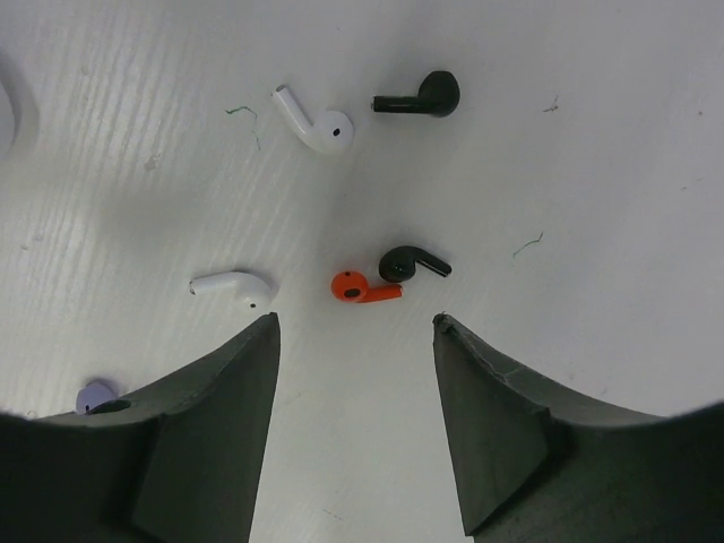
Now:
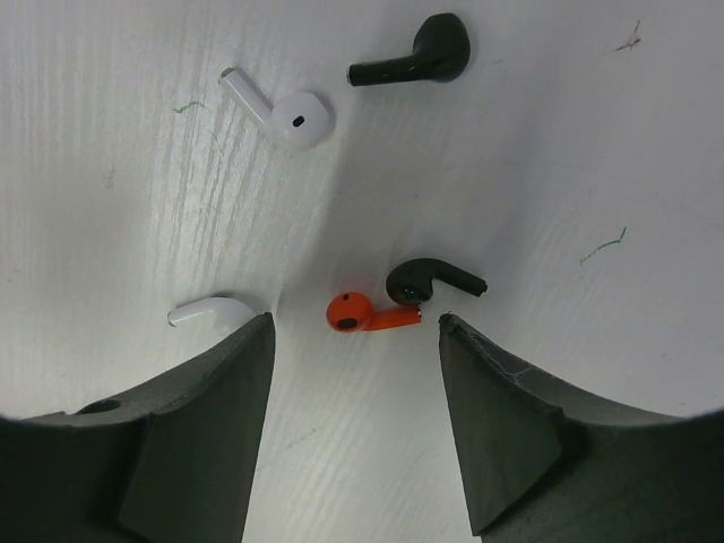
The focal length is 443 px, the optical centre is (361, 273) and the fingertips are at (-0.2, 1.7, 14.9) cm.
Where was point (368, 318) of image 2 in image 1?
[364, 292]
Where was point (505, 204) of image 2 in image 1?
[467, 208]
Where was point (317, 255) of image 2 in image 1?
[326, 238]
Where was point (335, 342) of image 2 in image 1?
[336, 309]
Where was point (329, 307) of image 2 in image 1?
[333, 280]
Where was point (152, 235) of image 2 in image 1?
[189, 217]
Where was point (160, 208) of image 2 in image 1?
[200, 194]
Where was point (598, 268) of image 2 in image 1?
[524, 261]
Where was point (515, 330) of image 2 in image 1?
[467, 304]
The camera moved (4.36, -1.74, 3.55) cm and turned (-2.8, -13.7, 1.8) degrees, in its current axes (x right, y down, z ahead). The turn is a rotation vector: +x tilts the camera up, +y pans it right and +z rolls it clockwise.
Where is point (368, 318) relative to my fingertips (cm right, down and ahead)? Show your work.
Match in image 1: (364, 292)
Lens distortion: small
Corrected for the turn = (364, 292) rotated by (2.8, 13.7, -1.8) degrees = (472, 269)
Disparity in x = 472 - 368 = 104 px
Pixels from centre = 472 - 361 = 111 px
Depth = (focal length · move right - pixels from centre · move ahead) / disparity = (443 · 4.36 - 111 · 3.55) / 104 = (1931.48 - 394.05) / 104 = 1537.43 / 104 = 14.8 cm
Right of the camera = (x - centre x) · depth / focal length = (368 - 361) · 14.8 / 443 = 0.2 cm
Down from the camera = (y - centre y) · depth / focal length = (318 - 273) · 14.8 / 443 = 1.5 cm
Offset = (right, down, depth) - fingertips = (0.2, 1.5, 14.8) - (-0.2, 1.7, 14.9) = (0.4, -0.2, -0.1) cm
Between the fingers? yes
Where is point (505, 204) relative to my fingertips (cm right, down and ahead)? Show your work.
Match in image 1: (467, 208)
Lens distortion: small
Corrected for the turn = (467, 208) rotated by (2.8, 13.7, -1.8) degrees = (587, 173)
Disparity in x = 587 - 505 = 82 px
Pixels from centre = 587 - 361 = 226 px
Depth = (focal length · move right - pixels from centre · move ahead) / disparity = (443 · 4.36 - 226 · 3.55) / 82 = (1931.48 - 802.3) / 82 = 1129.18 / 82 = 13.8 cm
Right of the camera = (x - centre x) · depth / focal length = (505 - 361) · 13.8 / 443 = 4.5 cm
Down from the camera = (y - centre y) · depth / focal length = (204 - 273) · 13.8 / 443 = -2.1 cm
Offset = (right, down, depth) - fingertips = (4.5, -2.1, 13.8) - (-0.2, 1.7, 14.9) = (4.7, -3.8, -1.1) cm
Between the fingers? no
